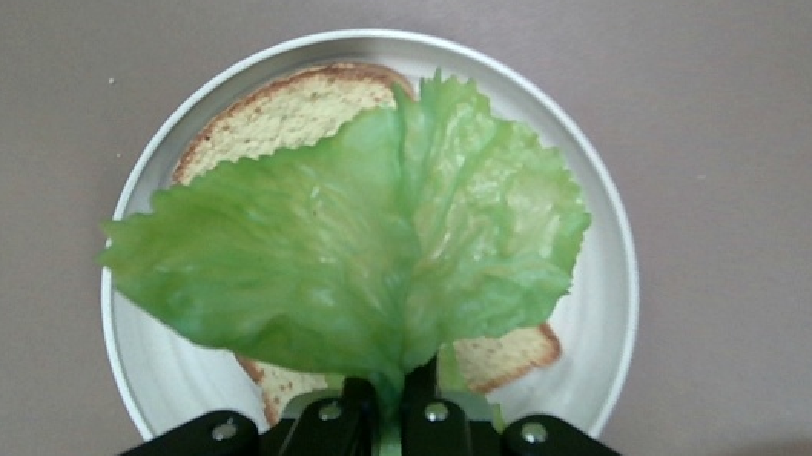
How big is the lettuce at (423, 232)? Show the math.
Physical size ~ 8.9 cm
Endpoints: (187, 337), (566, 170)
Size in pixels = sqrt((566 - 187)**2 + (337 - 170)**2) = 414 px
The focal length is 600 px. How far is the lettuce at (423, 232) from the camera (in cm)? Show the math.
Distance from the camera = focal length * physical size / size in pixels = 600 * 8.9 / 414 = 12.9 cm
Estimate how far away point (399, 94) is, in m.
0.133
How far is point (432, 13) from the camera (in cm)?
24.7
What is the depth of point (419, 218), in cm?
12.6
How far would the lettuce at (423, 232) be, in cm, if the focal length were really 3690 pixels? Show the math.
Distance from the camera = focal length * physical size / size in pixels = 3690 * 8.9 / 414 = 79.3 cm
